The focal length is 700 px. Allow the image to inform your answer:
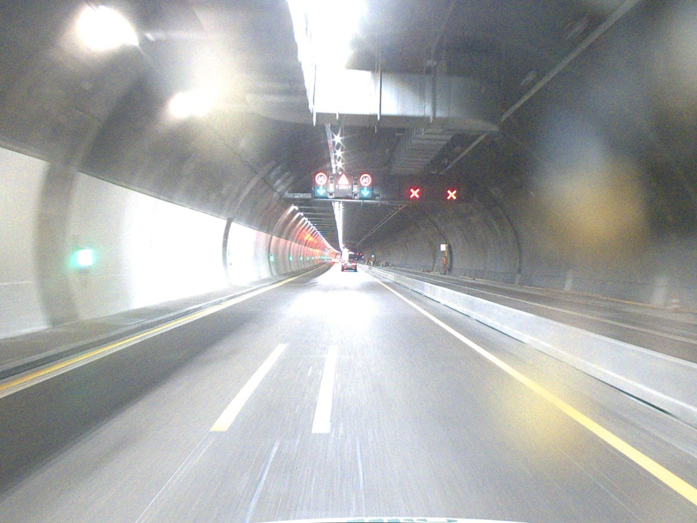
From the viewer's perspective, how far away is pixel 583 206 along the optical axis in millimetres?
30652

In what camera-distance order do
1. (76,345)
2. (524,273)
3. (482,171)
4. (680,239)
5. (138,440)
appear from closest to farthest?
(138,440), (76,345), (680,239), (482,171), (524,273)

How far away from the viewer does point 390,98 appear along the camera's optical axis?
19.6 m

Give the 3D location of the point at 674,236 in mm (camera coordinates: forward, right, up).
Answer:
(23264, 10893, 783)

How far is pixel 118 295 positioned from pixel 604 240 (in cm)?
2052

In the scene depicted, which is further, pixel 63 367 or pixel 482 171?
pixel 482 171

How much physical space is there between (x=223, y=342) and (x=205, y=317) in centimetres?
541

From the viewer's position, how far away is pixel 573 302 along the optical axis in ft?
86.3

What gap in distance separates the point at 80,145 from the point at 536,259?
101 feet

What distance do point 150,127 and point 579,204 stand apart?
2035 centimetres

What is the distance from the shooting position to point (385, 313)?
19750 millimetres

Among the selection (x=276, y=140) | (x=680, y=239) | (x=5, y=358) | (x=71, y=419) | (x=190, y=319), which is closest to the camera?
(x=71, y=419)

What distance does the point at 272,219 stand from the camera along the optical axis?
49443mm

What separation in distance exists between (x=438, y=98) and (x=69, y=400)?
1439cm

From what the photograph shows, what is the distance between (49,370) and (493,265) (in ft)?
148

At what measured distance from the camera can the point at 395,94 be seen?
19.6 meters

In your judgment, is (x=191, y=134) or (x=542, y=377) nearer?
(x=542, y=377)

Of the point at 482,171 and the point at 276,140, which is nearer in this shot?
the point at 276,140

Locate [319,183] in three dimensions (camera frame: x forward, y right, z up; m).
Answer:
(45.38, -1.91, 4.77)

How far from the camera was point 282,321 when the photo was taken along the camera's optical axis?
56.1 ft

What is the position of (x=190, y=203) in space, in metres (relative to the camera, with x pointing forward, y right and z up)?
(25.01, -5.59, 1.97)

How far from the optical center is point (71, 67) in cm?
1216

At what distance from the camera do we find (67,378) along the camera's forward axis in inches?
348
